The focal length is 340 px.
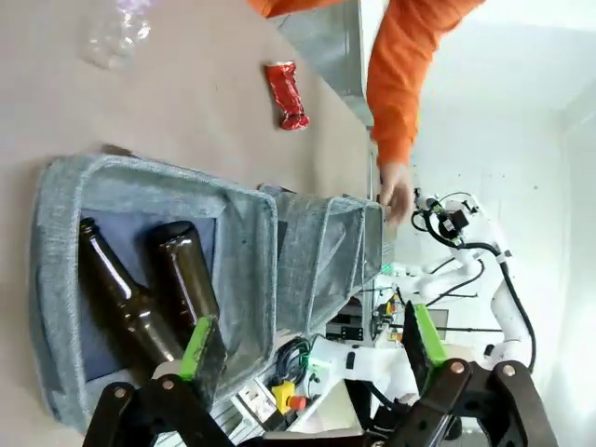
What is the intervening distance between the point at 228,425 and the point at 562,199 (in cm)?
365.7

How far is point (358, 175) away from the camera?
3.602 feet

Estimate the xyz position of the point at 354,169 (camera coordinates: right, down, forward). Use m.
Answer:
(0.177, -0.190, 1.048)

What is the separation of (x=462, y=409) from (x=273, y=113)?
1.806 feet

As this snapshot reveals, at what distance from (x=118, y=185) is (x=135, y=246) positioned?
0.064 m

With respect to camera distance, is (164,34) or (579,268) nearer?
(164,34)

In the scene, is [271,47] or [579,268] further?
[579,268]

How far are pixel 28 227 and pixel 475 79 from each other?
3.051 m

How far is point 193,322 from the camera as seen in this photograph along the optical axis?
33.0 cm

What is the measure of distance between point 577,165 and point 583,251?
850 millimetres

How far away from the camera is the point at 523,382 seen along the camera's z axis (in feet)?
0.256

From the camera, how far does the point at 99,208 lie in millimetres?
264

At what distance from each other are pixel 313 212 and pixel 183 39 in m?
0.294

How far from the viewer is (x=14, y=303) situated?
190 millimetres

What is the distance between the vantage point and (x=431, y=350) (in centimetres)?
10.4

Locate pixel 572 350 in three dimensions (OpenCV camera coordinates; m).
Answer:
(2.784, 1.239, 2.445)

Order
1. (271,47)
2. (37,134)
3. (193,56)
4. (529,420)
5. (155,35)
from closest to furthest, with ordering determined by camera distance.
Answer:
(529,420), (37,134), (155,35), (193,56), (271,47)

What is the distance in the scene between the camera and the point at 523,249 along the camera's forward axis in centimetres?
301.5

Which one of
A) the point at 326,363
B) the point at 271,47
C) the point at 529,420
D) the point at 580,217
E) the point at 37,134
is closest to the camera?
the point at 529,420

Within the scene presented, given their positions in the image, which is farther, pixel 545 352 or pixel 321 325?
pixel 545 352

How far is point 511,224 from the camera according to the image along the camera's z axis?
120.35 inches

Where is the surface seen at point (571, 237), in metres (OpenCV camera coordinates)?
(2.871, 0.095, 2.721)

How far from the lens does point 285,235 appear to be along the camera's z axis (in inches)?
19.40
